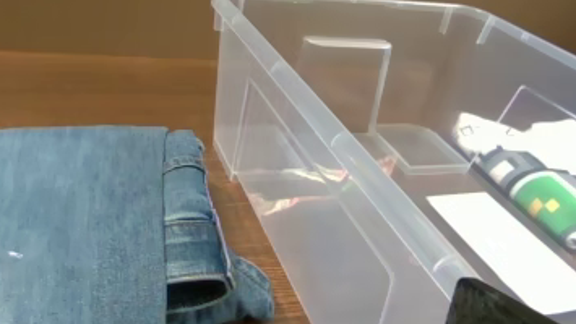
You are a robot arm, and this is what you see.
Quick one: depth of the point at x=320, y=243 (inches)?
11.7 inches
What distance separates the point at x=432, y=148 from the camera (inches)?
21.9 inches
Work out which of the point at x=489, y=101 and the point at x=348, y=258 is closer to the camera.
The point at x=348, y=258
